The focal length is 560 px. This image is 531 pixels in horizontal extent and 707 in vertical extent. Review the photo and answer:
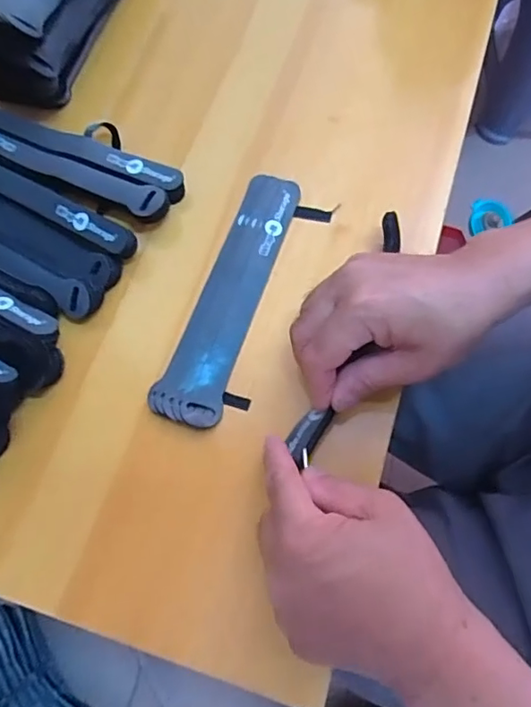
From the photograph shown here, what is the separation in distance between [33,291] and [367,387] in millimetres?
243

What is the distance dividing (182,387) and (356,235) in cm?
17.2

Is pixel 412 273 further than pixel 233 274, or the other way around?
pixel 233 274

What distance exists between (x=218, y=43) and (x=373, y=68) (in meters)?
0.163

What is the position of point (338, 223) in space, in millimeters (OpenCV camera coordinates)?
(57, -100, 418)

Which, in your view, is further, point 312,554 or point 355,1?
point 355,1

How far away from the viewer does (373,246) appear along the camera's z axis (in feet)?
1.354

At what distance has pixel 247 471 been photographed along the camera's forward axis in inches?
14.44

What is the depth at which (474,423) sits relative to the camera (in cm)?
47.0

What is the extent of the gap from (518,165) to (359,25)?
62.1 centimetres

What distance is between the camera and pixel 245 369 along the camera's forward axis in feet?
1.273

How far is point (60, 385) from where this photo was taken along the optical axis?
0.396m

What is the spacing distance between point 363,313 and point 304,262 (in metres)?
0.116

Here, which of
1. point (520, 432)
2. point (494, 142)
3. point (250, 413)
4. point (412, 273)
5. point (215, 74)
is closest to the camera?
point (412, 273)

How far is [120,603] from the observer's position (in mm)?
338

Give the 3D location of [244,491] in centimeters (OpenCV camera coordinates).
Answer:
(-1.3, 8.8, 36.2)

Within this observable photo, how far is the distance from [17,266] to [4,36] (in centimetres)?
16.9

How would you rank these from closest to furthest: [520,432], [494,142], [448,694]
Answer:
[448,694], [520,432], [494,142]

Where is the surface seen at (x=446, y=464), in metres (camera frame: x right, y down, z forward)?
(0.168, 0.102, 0.507)

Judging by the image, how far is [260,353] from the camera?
39.1 cm

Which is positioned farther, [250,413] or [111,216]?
[111,216]

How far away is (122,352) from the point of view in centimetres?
40.5

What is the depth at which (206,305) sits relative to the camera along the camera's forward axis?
1.345 ft
